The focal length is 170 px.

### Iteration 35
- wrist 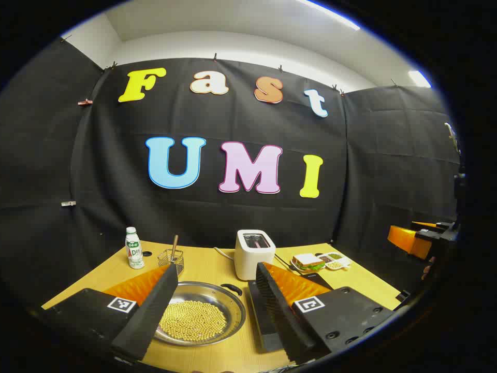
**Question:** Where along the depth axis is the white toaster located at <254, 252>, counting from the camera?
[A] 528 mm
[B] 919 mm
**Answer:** [A]

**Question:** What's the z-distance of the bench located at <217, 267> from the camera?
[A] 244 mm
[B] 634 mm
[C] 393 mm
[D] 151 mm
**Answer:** [B]

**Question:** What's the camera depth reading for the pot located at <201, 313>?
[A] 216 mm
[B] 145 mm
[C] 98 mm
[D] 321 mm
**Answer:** [D]


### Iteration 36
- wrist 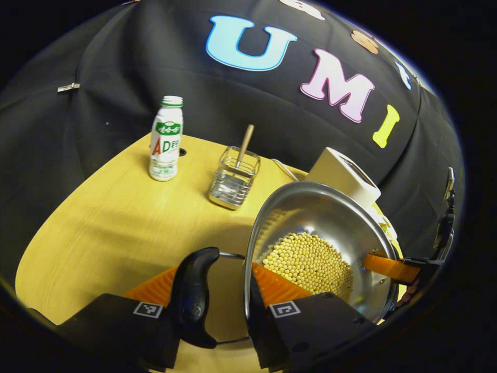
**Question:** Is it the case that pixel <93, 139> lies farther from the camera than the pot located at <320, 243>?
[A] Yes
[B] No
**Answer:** [A]

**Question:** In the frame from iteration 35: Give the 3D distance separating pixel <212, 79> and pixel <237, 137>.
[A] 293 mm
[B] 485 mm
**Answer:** [B]

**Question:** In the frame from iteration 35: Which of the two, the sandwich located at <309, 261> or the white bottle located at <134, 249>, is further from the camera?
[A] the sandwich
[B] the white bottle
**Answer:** [A]

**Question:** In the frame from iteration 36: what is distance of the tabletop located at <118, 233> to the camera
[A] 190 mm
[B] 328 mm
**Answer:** [A]

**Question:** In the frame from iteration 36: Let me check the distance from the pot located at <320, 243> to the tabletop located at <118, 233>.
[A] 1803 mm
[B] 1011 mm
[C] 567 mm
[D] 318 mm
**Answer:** [D]

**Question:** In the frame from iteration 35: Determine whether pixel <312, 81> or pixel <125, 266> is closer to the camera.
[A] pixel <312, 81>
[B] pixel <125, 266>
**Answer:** [B]

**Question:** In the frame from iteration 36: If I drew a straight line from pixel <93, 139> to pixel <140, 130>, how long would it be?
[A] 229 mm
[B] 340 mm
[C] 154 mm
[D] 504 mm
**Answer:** [A]

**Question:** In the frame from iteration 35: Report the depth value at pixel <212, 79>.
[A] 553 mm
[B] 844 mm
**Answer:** [B]

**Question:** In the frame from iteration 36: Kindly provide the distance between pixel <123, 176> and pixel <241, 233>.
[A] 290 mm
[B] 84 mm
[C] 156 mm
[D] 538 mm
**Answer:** [A]

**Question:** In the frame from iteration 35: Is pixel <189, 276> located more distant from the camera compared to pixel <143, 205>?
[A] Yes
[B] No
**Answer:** [B]

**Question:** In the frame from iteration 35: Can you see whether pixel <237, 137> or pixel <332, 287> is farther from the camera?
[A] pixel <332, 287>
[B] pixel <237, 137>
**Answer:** [B]

